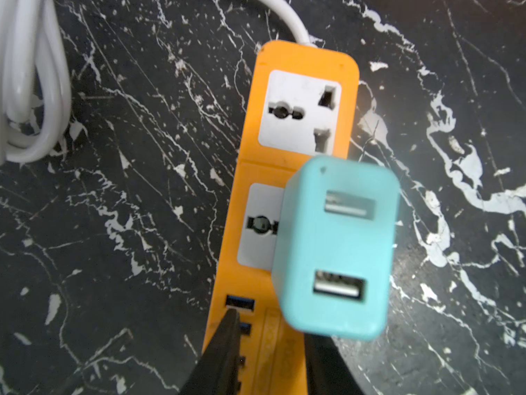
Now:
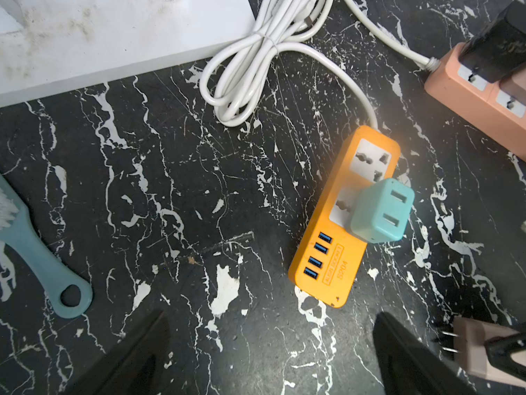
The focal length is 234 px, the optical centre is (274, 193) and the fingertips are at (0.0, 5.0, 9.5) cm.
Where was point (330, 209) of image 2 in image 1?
[236, 246]
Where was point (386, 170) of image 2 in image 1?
[337, 121]
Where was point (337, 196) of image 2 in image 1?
[246, 212]
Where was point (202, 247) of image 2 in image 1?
[47, 391]
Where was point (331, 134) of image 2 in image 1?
[216, 92]
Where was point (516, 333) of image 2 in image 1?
out of view
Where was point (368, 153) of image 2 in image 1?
[292, 97]
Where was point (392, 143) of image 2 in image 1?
[338, 59]
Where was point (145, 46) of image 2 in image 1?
out of view
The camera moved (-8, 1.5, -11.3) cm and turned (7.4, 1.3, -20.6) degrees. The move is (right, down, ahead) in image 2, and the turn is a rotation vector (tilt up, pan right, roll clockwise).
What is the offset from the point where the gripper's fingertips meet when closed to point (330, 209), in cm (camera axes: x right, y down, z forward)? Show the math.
In image 1: (236, 246)
Lens distortion: small
With the camera's turn undone = (236, 246) rotated by (-7.4, -1.3, 20.6) degrees = (207, 260)
Shift in x = 207 - 330 = -123 px
Pixels from centre = 207 - 274 = -67 px
Depth = (focal length * move right - pixels from centre * move ahead) / shift = (234 * (-8) - (-67) * (-11.3)) / (-123) = (-1872 - 757.1) / (-123) = -2629.1 / (-123) = 21.4 cm
Right of the camera = (x - centre x) * depth / focal length = (330 - 274) * 21.4 / 234 = 5.1 cm
Down from the camera = (y - centre y) * depth / focal length = (209 - 193) * 21.4 / 234 = 1.5 cm
From the fingertips = (right, down, depth) - fingertips = (5.1, 1.5, 21.4) - (0.0, 5.0, 9.5) = (5.1, -3.5, 11.9) cm
If I closed now, would that point be between the fingertips? no
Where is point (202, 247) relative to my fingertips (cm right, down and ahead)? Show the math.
In image 1: (47, 391)
Lens distortion: small
With the camera's turn undone = (47, 391) rotated by (-7.4, -1.3, 20.6) degrees = (-57, 343)
Shift in x = -57 - 202 = -259 px
Pixels from centre = -57 - 274 = -331 px
Depth = (focal length * move right - pixels from centre * move ahead) / shift = (234 * (-8) - (-331) * (-11.3)) / (-259) = (-1872 - 3740.3) / (-259) = -5612.3 / (-259) = 21.7 cm
Right of the camera ~ -6.7 cm
Down from the camera ~ 4.7 cm
From the fingertips = (right, down, depth) - fingertips = (-6.7, 4.7, 21.7) - (0.0, 5.0, 9.5) = (-6.7, -0.3, 12.2) cm
If I closed now, would that point be between the fingertips? no
